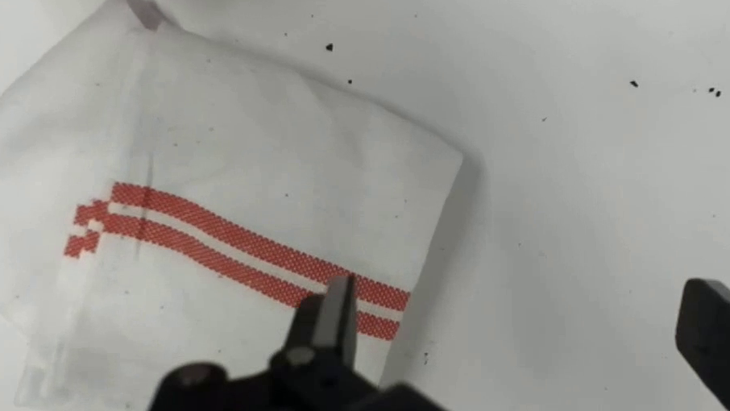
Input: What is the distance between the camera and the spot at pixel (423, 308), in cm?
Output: 30.8 centimetres
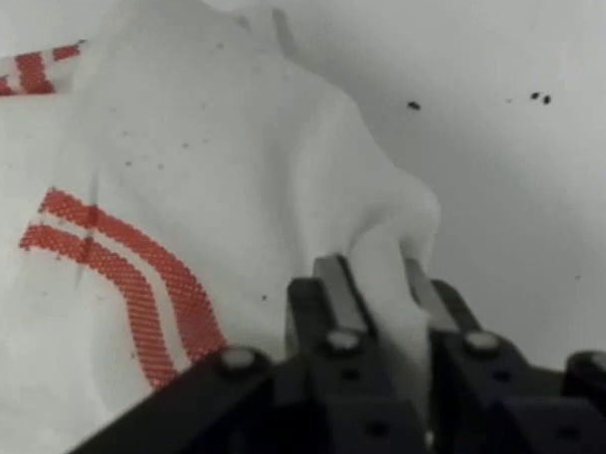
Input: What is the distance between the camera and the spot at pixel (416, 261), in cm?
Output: 16.4 centimetres
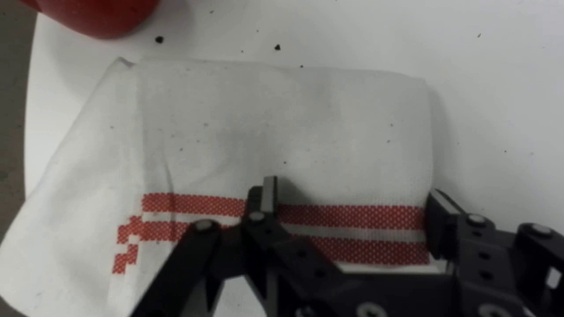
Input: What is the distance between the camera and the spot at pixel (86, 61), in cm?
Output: 20.7 centimetres
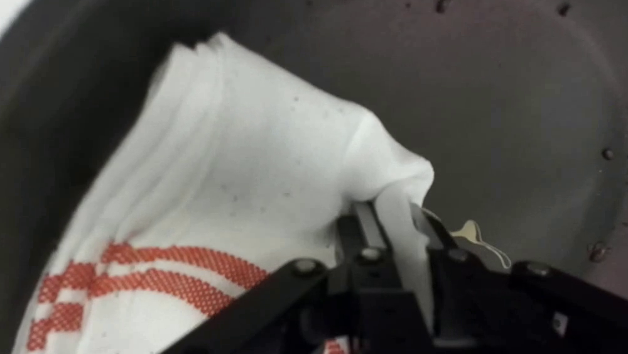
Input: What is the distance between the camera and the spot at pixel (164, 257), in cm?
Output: 15.3 centimetres
